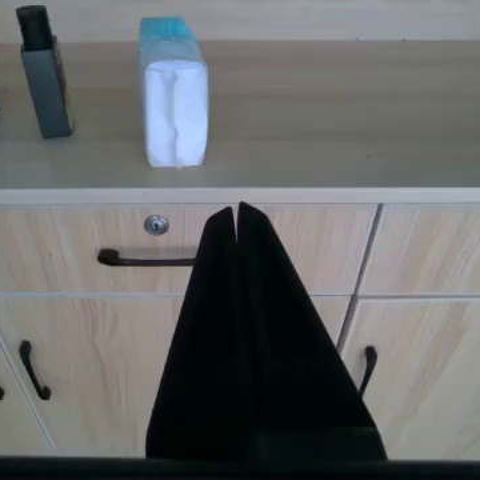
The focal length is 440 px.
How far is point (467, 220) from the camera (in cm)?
41.7
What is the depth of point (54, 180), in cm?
39.3
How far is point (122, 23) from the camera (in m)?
0.72
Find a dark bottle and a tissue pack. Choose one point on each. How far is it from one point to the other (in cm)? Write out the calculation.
Dark bottle: at (39, 51), depth ≈ 41.2 cm
Tissue pack: at (175, 87), depth ≈ 35.1 cm
Offset in the image plane ≈ 14.4 cm
Depth offset = 41.2 − 35.1 = 6.1 cm
Straight-line distance = √(offset in the image plane² + depth offset²) = √(14.4² + 6.1²) = 15.6 cm
